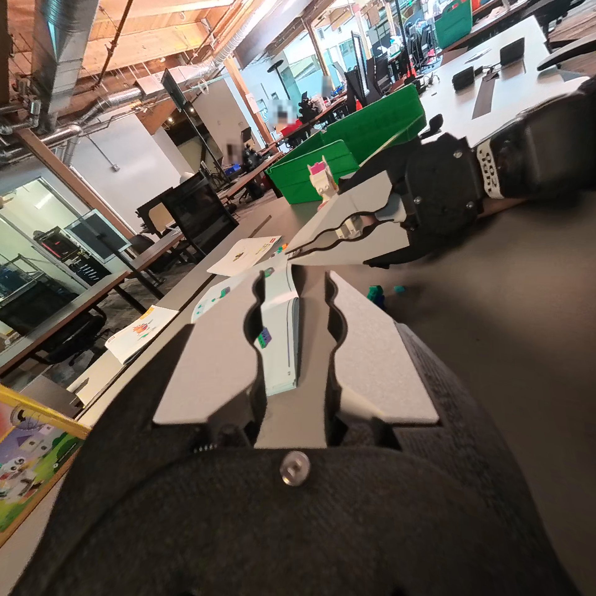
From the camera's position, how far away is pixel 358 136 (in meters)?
0.60

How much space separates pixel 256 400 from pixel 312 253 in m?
0.16

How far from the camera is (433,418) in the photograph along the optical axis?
6.3cm

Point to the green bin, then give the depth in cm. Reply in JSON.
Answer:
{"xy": [338, 155], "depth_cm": 42.8}

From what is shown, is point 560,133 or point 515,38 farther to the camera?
point 515,38

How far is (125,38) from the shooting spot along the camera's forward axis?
169.48 inches

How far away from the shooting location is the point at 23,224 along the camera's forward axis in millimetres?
4491

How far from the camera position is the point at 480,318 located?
0.586 ft

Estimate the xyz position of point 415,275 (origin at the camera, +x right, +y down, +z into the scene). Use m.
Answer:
(0.115, -0.022, 0.243)

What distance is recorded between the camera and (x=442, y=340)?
0.18 meters

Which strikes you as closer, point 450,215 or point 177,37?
point 450,215

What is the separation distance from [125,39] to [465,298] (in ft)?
22.23

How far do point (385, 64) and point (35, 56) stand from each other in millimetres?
5413

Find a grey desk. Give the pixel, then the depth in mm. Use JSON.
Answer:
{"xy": [483, 322], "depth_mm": 175}

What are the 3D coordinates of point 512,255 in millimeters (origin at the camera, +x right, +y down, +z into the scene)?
(176, -35, 205)

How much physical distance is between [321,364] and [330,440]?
6.4cm

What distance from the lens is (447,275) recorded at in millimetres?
223

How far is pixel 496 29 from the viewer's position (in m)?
2.65

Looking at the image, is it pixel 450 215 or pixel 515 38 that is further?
pixel 515 38
